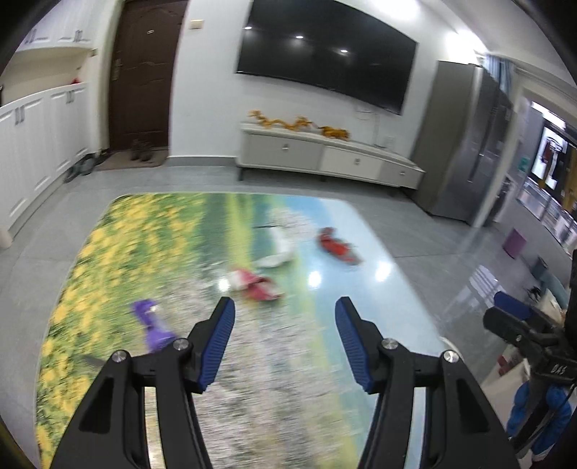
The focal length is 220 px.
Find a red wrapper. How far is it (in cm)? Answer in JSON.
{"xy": [337, 247], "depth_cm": 36.9}
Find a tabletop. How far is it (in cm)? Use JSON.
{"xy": [119, 235], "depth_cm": 31.7}
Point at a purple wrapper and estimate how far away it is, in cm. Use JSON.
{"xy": [152, 321], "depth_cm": 19.5}
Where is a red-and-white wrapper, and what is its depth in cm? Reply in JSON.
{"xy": [254, 283], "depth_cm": 26.8}
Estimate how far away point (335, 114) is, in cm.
168.3
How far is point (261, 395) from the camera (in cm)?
18.7
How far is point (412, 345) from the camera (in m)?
0.256
